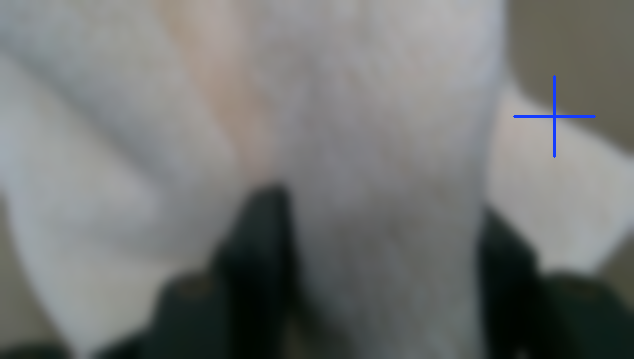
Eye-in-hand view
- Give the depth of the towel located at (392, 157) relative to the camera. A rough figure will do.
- 80 mm
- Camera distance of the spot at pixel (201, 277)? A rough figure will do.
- 73 mm
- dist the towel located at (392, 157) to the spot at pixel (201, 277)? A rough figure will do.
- 42 mm
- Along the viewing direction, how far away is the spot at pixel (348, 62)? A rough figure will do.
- 86 mm
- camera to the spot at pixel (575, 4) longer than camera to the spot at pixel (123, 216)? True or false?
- True
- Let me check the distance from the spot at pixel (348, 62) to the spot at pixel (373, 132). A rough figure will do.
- 16 mm
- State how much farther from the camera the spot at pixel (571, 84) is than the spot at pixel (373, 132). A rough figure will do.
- 69 mm
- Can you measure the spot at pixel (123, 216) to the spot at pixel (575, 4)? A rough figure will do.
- 154 mm
